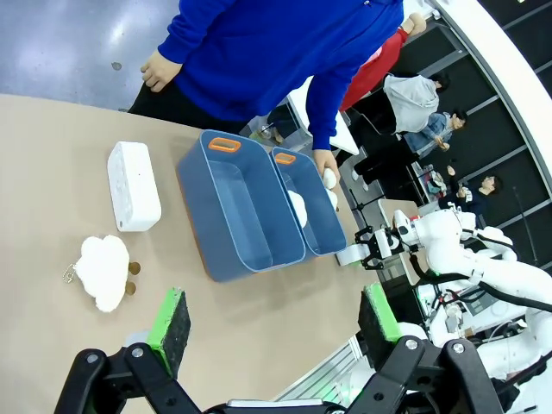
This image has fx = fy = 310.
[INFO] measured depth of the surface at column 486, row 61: 314.3 cm
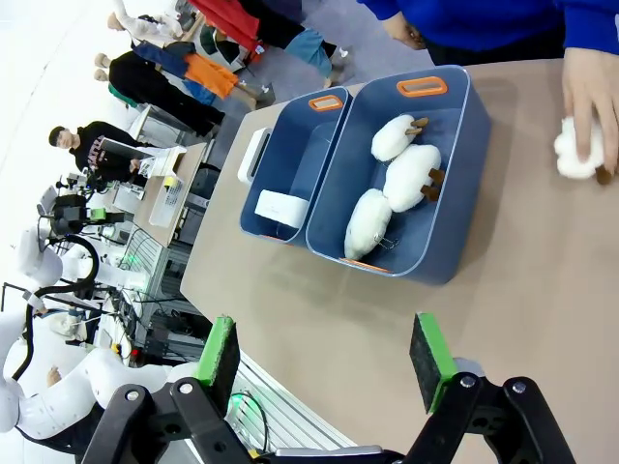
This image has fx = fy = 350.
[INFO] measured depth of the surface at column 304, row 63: 291.2 cm
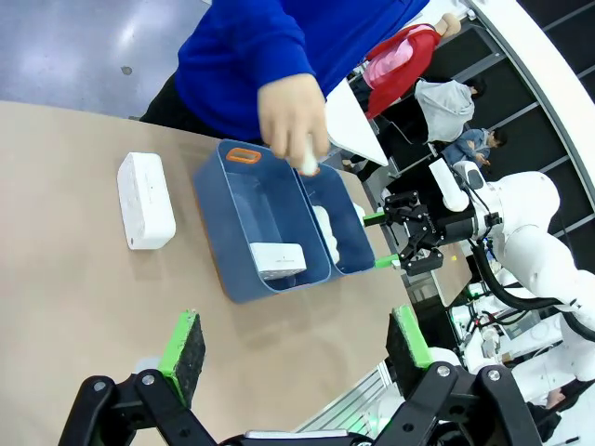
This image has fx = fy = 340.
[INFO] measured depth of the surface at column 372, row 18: 54.5 cm
